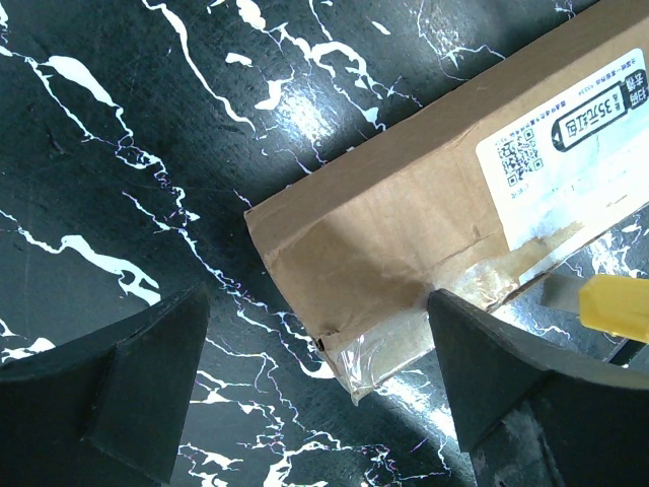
How far is the yellow utility knife from the end of the gripper fingers (millimeters)? Format: JSON
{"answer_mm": 100}
